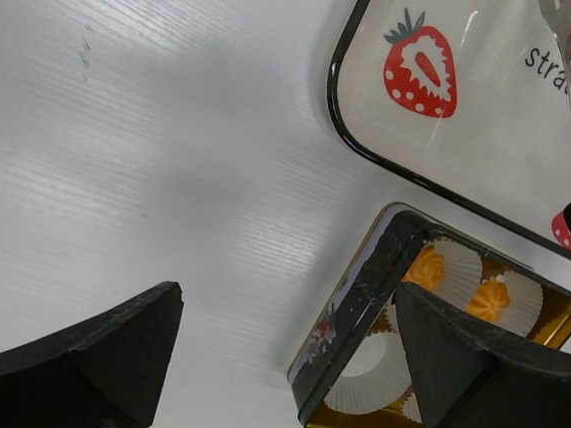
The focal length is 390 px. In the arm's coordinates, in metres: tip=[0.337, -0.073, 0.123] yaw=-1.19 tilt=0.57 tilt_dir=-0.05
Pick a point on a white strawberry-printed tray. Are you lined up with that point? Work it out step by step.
White strawberry-printed tray: pixel (448, 90)
Where the gripper would land: (249, 209)
Offset right in the picture ≈ 0.128 m
Offset up in the picture ≈ 0.069 m
Picture right, in the arm's axes = (cos(yaw), sin(yaw)) = (cos(-1.19), sin(-1.19)) = (0.372, -0.928)
Picture up, in the arm's axes = (-sin(yaw), cos(yaw)) = (0.928, 0.372)
Move = offset right · picture right + offset up · picture up = 0.128 · (0.372, -0.928) + 0.069 · (0.928, 0.372) = (0.112, -0.093) m
New position = tip + move = (0.337, -0.073) + (0.112, -0.093) = (0.449, -0.166) m
Length of the move = √(0.112² + (-0.093)²) = 0.146 m
Lined up (within 0.02 m)? 0.146 ≥ 0.02, so no
